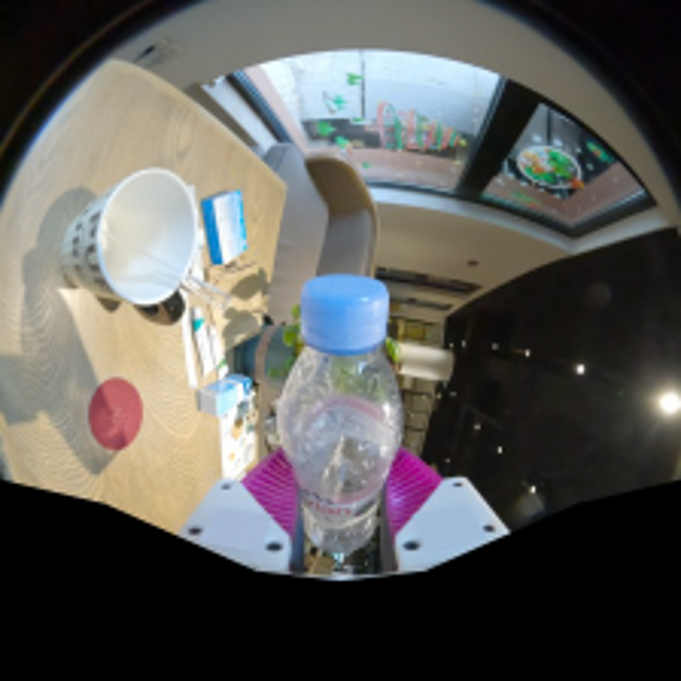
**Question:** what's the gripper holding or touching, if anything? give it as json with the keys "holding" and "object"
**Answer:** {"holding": true, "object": "clear plastic bottle with a blue cap"}

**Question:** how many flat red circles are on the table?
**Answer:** just one

**Question:** Do you think the white cup near (144, 235) or the point at (463, 159) is closer to the camera?
**Answer:** white cup near (144, 235)

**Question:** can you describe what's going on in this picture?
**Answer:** it's a fisheye view of a room, turned on its side, with a gripper holding a clear plastic bottle with a blue cap. a pale wooden table on the left has a white patterned container, a flat red circle and some blue and white items on it. there are windows with colourful decorations at the top and a dark area with bright lights on the right.

